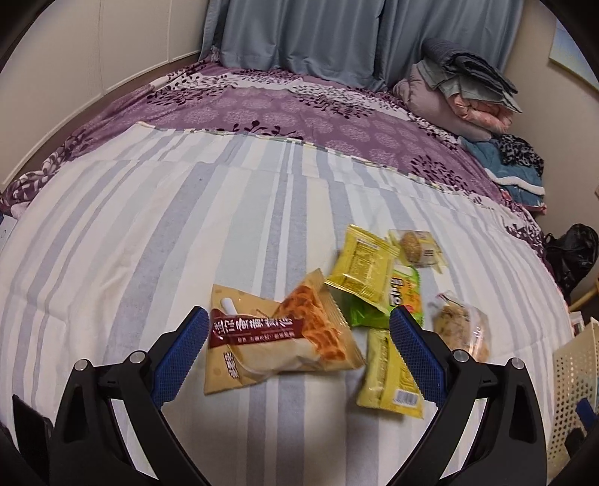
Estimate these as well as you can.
[request] How far apart, point to point, are point (461, 115) and point (453, 300)?
Options: 518.7 cm | 120.0 cm | 249.5 cm | 1078.6 cm
[reply] 120.0 cm
[request] Which is closer to the camera if you compare point (461, 115) and point (138, 162)?
Options: point (138, 162) | point (461, 115)
[reply] point (138, 162)
[request] Say which is more distant from the camera: point (290, 213) or point (453, 300).
Options: point (290, 213) | point (453, 300)
[reply] point (290, 213)
[request] how far away is point (284, 56) from the camera in this shot
Options: 92.4 cm | 198.5 cm
[reply] 92.4 cm
[request] Range to point (390, 327)?
Options: 7.2 cm | 10.7 cm | 3.3 cm | 4.8 cm
[reply] 10.7 cm
[request] Depth estimate for point (299, 64), please.
Options: 96.2 cm | 44.8 cm | 206.3 cm
[reply] 96.2 cm
